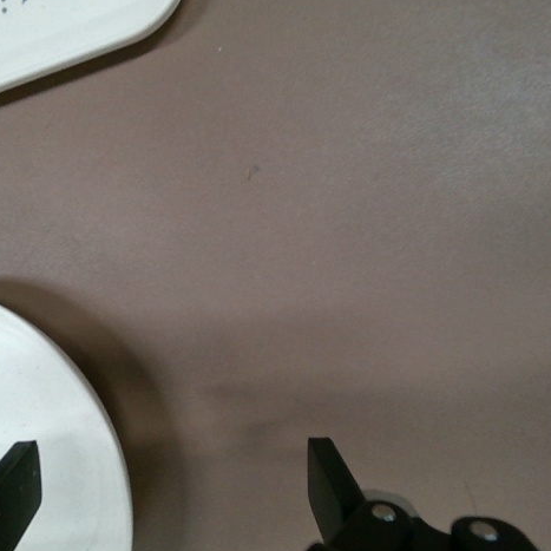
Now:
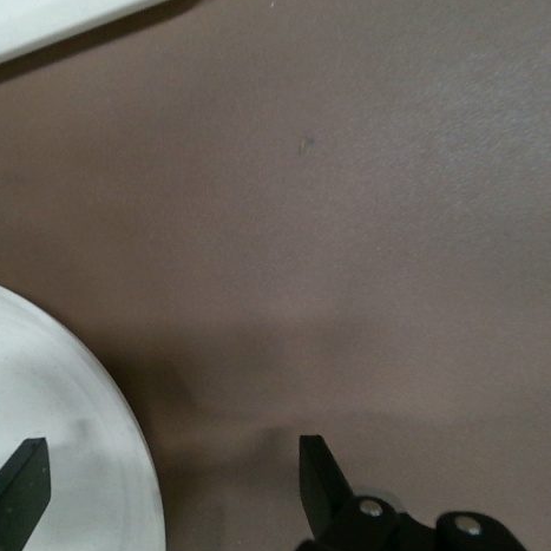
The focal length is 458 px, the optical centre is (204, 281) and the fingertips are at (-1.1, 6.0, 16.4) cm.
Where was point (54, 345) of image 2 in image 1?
[37, 349]
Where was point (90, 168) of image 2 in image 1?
[63, 192]
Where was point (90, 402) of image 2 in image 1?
[70, 399]
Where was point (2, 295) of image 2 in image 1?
out of view
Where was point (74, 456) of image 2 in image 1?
[57, 444]
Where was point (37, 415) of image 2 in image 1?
[23, 410]
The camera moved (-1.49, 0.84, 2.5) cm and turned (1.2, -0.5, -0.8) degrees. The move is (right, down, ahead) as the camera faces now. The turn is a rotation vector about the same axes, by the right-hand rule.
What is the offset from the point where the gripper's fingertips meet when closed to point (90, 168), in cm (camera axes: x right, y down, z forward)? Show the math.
Match in image 1: (63, 192)
Lens distortion: small
With the camera's turn undone = (63, 192) rotated by (-1.2, 0.5, 0.8) degrees = (69, 200)
Parallax in y = 200 - 168 = 32 px
Pixels from centre = 200 - 281 = -81 px
Depth = (focal length × move down - pixels from centre × move ahead) / parallax = (458 × 0.84 - (-81) × 2.5) / 32 = (384.72 - (-202.5)) / 32 = 587.22 / 32 = 18.4 cm
Right of the camera = (x - centre x) × depth / focal length = (90 - 204) × 18.4 / 458 = -4.6 cm
Down from the camera = (y - centre y) × depth / focal length = (168 - 281) × 18.4 / 458 = -4.5 cm
Offset = (right, down, depth) - fingertips = (-4.6, -4.5, 18.4) - (-1.1, 6.0, 16.4) = (-3.5, -10.5, 2.0) cm
Would closing now pinch that exact spot? no
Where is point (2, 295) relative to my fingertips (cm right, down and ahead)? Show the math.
Match in image 1: out of view, so can't triangulate
Estimated depth ≈ 17.8 cm
Right of the camera = (x - centre x) × depth / focal length = (2 - 204) × 17.8 / 458 = -7.9 cm
Down from the camera = (y - centre y) × depth / focal length = (295 - 281) × 17.8 / 458 = 0.5 cm
Offset = (right, down, depth) - fingertips = (-7.9, 0.5, 17.8) - (-1.1, 6.0, 16.4) = (-6.8, -5.5, 1.4) cm
Would closing now pinch that exact spot? no
